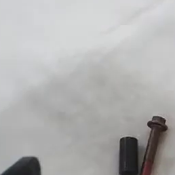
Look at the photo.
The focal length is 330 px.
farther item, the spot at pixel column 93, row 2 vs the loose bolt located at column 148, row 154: The spot at pixel column 93, row 2.
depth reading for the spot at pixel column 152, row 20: 16.7 in.
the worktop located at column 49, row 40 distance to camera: 17.6 in.
